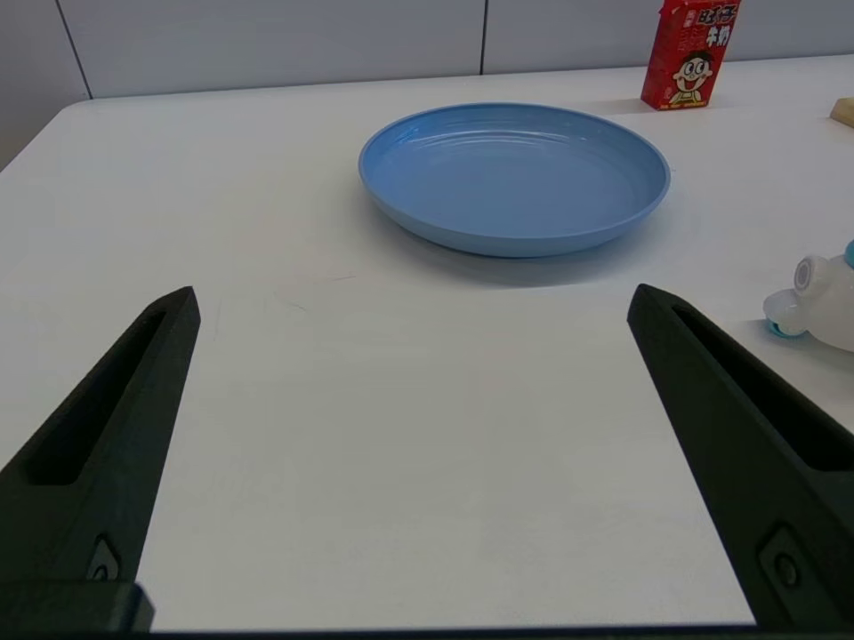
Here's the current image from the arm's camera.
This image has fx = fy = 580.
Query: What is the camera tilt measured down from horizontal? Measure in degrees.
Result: roughly 40°
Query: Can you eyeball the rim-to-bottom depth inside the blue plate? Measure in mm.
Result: roughly 21 mm
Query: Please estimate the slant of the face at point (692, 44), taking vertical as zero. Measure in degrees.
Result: roughly 0°
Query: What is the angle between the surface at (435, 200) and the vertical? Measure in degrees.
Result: roughly 89°
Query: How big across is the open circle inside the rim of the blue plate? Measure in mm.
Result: roughly 189 mm
